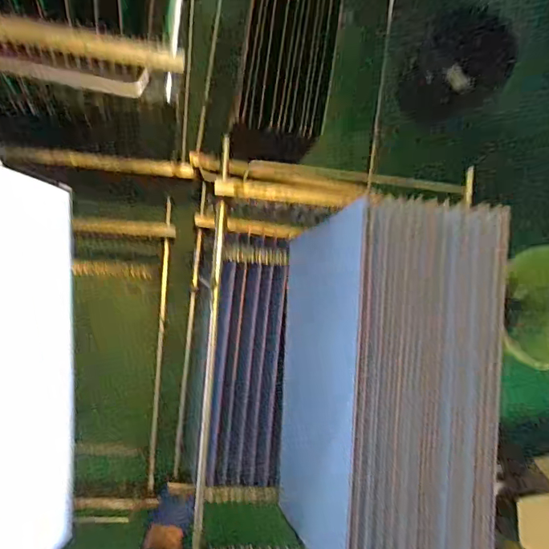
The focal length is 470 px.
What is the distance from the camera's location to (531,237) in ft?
2.34

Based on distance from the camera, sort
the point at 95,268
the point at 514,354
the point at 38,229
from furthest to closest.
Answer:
the point at 95,268
the point at 514,354
the point at 38,229

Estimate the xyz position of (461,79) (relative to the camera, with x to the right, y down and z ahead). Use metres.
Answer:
(0.303, -0.320, 0.854)

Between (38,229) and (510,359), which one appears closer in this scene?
(38,229)

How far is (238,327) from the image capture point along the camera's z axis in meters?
0.88

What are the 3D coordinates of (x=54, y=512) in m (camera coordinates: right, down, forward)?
(-0.302, 0.327, 0.586)

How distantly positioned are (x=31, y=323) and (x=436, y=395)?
0.54m

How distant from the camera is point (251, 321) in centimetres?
88.6

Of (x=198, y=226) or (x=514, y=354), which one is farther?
(x=198, y=226)

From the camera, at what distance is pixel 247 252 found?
88.9 cm

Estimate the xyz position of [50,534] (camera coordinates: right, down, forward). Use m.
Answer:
(-0.304, 0.352, 0.575)

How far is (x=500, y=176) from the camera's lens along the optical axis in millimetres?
771

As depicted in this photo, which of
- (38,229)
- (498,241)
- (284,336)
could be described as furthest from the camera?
(284,336)

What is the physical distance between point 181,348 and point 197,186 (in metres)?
0.33

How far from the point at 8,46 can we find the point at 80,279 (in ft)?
2.11

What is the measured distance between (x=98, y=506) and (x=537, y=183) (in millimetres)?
909

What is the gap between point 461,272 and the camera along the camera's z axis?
63.9 cm

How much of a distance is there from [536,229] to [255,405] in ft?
1.73

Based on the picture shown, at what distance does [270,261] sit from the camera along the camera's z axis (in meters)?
0.89

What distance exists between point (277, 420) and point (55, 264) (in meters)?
0.49

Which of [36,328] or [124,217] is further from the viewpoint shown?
[124,217]

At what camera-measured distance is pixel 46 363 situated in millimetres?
598

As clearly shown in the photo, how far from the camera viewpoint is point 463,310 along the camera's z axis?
639 mm
